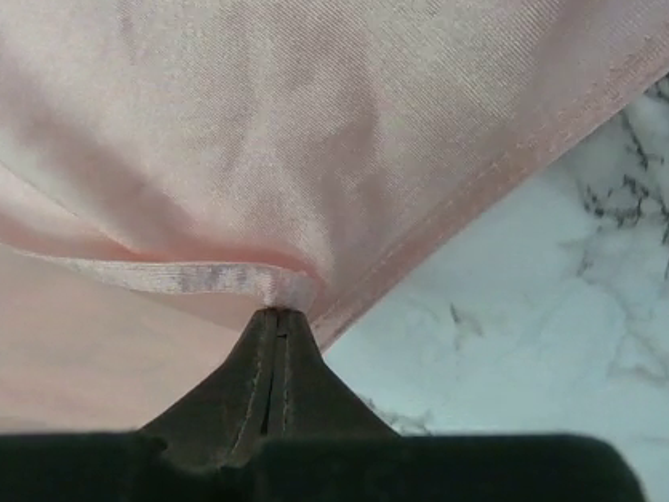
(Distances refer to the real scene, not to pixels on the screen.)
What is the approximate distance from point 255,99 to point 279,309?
0.159ft

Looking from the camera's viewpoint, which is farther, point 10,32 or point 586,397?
point 586,397

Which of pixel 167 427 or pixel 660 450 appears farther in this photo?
pixel 660 450

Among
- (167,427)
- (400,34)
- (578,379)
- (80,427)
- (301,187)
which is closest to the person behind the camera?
(167,427)

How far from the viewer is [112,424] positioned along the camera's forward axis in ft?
0.798

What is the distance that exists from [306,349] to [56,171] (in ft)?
0.291

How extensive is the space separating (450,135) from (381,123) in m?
0.015

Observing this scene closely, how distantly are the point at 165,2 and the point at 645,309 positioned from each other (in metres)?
0.138

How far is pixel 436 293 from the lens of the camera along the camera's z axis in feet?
0.562

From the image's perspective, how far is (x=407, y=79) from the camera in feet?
0.430

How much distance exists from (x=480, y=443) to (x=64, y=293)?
0.188 m

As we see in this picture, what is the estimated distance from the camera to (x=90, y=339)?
21.0cm

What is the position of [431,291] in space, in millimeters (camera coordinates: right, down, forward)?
(26, 11, 171)

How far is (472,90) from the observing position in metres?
0.130

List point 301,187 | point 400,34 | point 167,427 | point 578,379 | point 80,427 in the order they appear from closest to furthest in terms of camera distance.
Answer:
point 167,427 < point 400,34 < point 301,187 < point 578,379 < point 80,427

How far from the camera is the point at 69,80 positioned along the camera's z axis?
0.145 m

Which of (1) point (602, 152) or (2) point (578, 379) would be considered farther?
(2) point (578, 379)

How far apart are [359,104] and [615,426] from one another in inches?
5.14

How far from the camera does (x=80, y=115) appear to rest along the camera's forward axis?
15.0 cm

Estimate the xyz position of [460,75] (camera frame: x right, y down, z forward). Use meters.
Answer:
(0.026, -0.036, 0.129)

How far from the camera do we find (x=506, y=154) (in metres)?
0.139

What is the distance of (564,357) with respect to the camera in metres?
0.179

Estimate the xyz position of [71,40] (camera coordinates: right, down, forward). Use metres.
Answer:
(-0.060, -0.048, 0.138)
